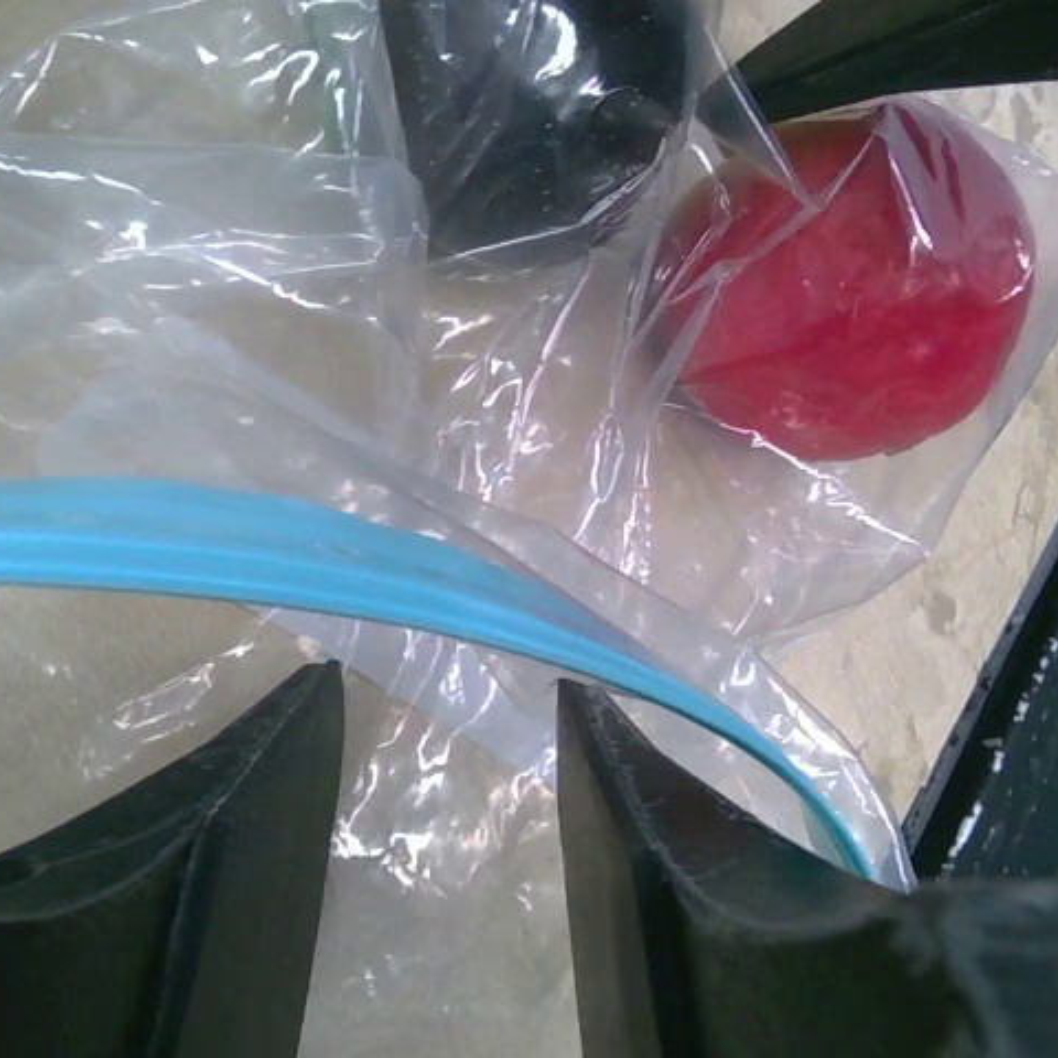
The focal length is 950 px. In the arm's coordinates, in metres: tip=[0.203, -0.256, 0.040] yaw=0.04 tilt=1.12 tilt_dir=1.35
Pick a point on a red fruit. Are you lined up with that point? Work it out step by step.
Red fruit: at (869, 296)
Going straight down, the gripper lands at: (377, 697)
Error right in the image ≈ 0.069 m
Error up in the image ≈ 0.071 m
Image right, in the arm's axes = (cos(yaw), sin(yaw)) = (cos(0.04), sin(0.04)) = (0.999, 0.040)
Image up, in the arm's axes = (-sin(yaw), cos(yaw)) = (-0.040, 0.999)
Move = error right × image right + error up × image up = 0.069 × (0.999, 0.040) + 0.071 × (-0.040, 0.999) = (0.066, 0.074) m
New position = tip + move = (0.203, -0.256) + (0.066, 0.074) = (0.269, -0.182) m
Length of the move = √(0.066² + 0.074²) = 0.099 m
Lined up (within 0.02 m)? 0.099 ≥ 0.02, so no
